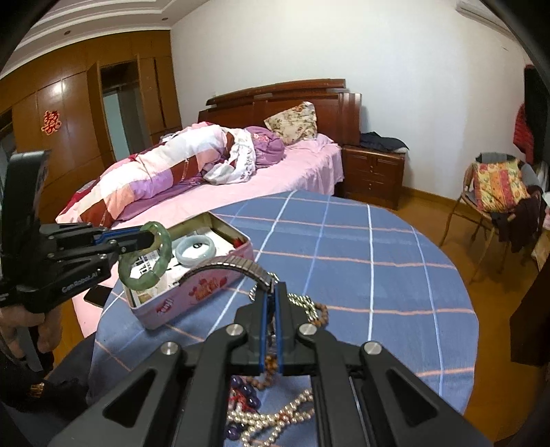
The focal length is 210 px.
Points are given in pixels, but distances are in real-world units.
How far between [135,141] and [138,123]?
35.5cm

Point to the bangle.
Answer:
(162, 261)

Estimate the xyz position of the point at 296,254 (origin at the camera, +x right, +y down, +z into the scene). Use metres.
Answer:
(0.046, 0.032, 0.338)

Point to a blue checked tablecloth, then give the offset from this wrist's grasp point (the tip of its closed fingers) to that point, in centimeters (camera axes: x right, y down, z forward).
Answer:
(361, 258), offset (14.6, 0.0, 17.9)

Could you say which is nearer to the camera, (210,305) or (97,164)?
(210,305)

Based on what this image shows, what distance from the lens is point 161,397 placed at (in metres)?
0.040

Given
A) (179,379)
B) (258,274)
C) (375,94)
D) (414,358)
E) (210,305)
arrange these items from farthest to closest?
(375,94) → (210,305) → (414,358) → (258,274) → (179,379)

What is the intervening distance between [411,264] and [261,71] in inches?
96.62

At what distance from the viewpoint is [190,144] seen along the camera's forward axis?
98.1 cm

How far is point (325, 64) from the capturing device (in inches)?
57.89

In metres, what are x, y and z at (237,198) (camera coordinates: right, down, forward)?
(-0.137, -0.160, 0.914)

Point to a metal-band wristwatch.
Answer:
[227, 266]

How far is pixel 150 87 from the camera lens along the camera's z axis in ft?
7.041

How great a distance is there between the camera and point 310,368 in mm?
64

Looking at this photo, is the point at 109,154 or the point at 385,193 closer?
the point at 385,193

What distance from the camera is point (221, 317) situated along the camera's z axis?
0.255 m

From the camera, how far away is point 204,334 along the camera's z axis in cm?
23.4

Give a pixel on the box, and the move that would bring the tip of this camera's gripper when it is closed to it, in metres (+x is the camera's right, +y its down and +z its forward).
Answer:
(193,296), offset (-0.103, 0.046, 0.136)

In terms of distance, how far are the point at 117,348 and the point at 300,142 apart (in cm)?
172.8

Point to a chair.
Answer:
(468,198)

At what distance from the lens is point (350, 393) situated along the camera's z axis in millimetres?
42

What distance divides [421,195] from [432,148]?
1.603ft
